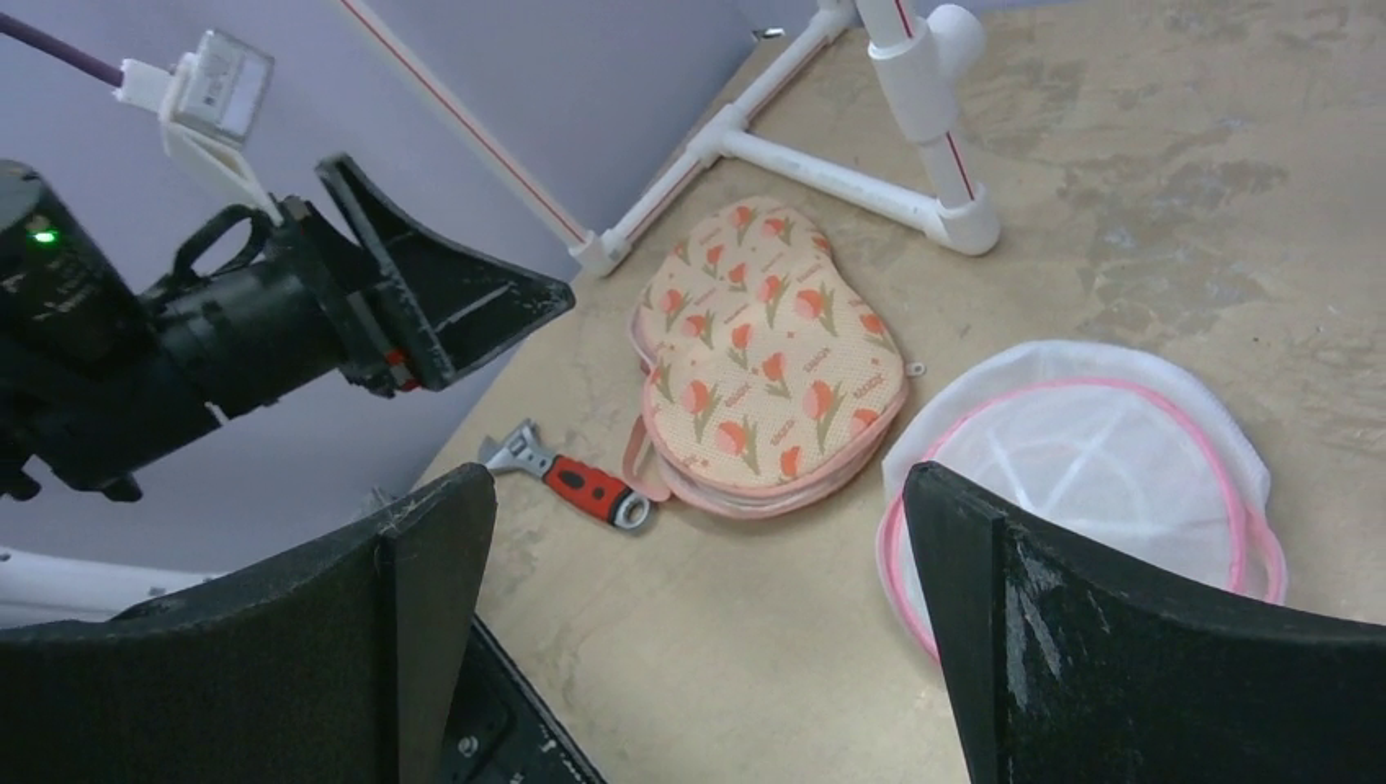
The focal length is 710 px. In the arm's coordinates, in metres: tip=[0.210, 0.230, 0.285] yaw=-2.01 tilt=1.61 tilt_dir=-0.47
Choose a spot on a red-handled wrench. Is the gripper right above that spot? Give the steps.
Red-handled wrench: pixel (584, 485)
Where the gripper would land: (1031, 767)
Error right in the image: about -0.274 m
Error up in the image: about 0.244 m
Image right, in the arm's axes = (cos(yaw), sin(yaw)) = (cos(-2.01), sin(-2.01)) = (-0.425, -0.905)
Image up, in the arm's axes = (-sin(yaw), cos(yaw)) = (0.905, -0.425)
Move = error right * image right + error up * image up = -0.274 * (-0.425, -0.905) + 0.244 * (0.905, -0.425) = (0.337, 0.144) m
Goal = tip + move = (0.210, 0.230) + (0.337, 0.144) = (0.547, 0.374) m
Distance to move = sqrt(0.337^2 + 0.144^2) = 0.366 m
Lined up (within 0.02 m)? 0.366 >= 0.02, so no
